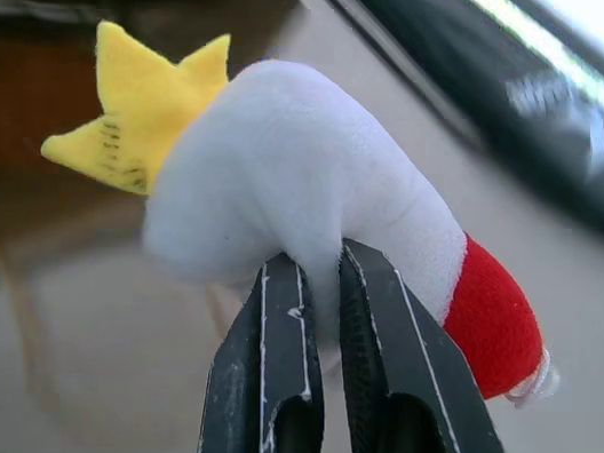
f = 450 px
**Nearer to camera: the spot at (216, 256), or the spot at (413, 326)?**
The spot at (413, 326).

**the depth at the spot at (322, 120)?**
3.6in.

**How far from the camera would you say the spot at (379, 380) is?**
2.5in.

